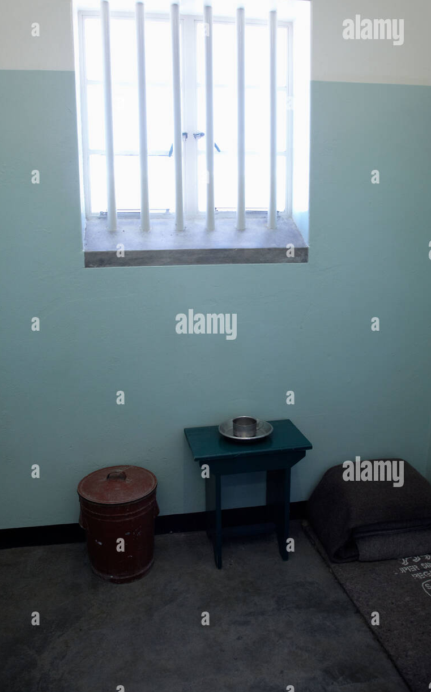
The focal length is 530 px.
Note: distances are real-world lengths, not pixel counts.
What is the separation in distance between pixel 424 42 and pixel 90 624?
346 cm

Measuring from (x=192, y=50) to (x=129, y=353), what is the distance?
5.74 feet

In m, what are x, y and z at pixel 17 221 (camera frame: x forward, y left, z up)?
(2.72, 1.02, 0.64)

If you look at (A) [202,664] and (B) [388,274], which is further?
(B) [388,274]

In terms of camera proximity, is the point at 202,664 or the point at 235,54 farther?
the point at 235,54

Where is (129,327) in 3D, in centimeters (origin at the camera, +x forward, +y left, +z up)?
(292, 47, 10)

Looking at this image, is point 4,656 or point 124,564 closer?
point 4,656

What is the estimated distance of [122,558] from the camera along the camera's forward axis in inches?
107

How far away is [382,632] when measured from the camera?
2.37 meters

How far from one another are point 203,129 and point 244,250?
0.77 metres

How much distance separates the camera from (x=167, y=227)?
3.10 meters

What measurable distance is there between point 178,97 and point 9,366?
172 centimetres

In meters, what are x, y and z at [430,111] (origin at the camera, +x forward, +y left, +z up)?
(3.03, -1.21, 1.32)

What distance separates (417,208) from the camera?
10.2ft

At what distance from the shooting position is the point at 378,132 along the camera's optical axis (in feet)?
9.84

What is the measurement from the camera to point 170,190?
3.18 metres

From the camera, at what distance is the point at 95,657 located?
226cm

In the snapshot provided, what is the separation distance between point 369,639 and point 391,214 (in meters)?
2.20

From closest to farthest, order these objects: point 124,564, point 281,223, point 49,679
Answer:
point 49,679 → point 124,564 → point 281,223

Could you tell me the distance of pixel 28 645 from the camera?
7.60 feet

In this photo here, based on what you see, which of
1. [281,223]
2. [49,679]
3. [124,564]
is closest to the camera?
[49,679]

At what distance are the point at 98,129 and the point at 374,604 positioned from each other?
113 inches

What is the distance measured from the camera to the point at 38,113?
2.65 m
